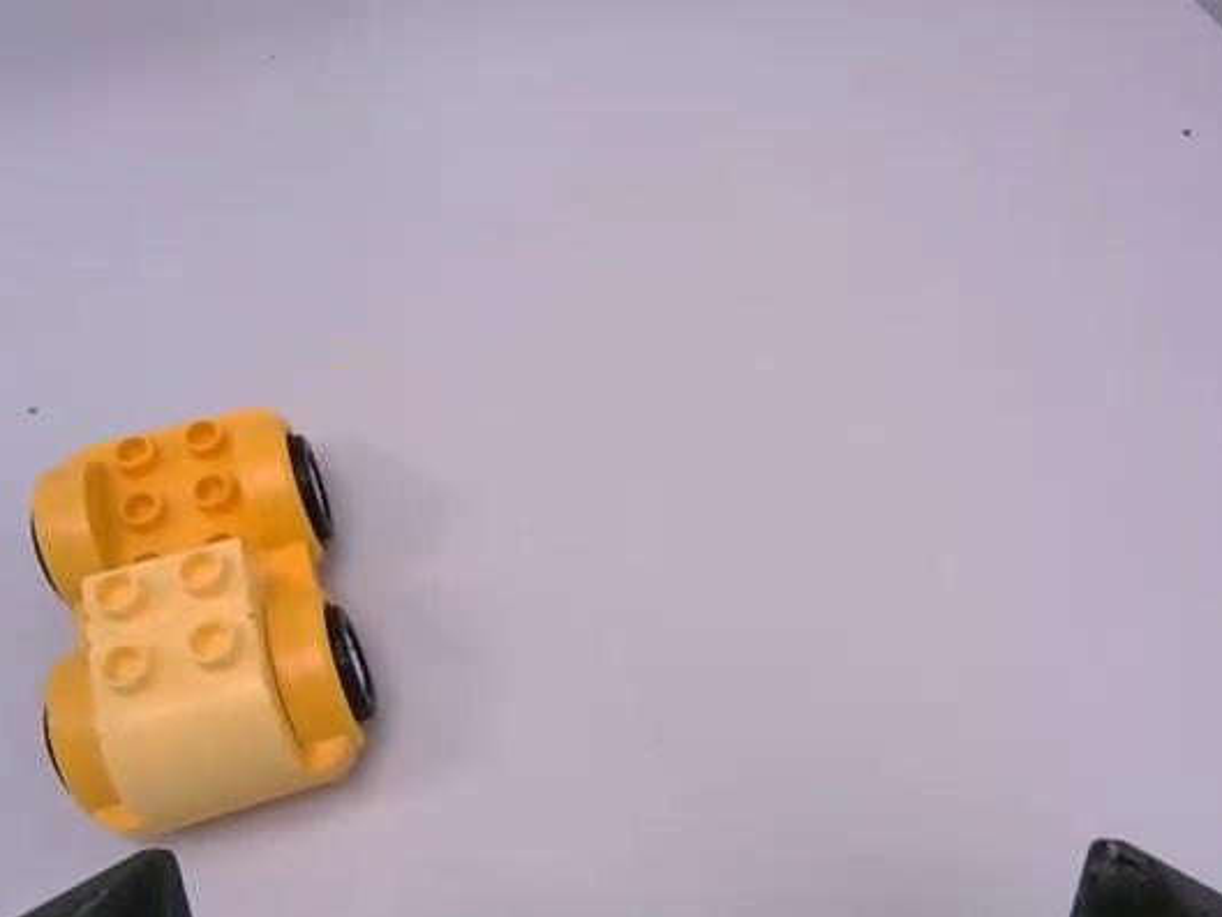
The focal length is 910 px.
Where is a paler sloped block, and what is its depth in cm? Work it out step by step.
Location: (199, 719)
Edges: (65, 655), (324, 592)
Span in the image = sqrt((324 - 65)**2 + (655 - 592)**2) = 267 px
Actual span ~ 5.3 cm
Distance = focal length * actual span / span in the image = 910 * 5.3 / 267 = 18.1 cm
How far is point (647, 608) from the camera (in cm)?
22.5
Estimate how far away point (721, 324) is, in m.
0.268
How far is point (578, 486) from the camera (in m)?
0.241
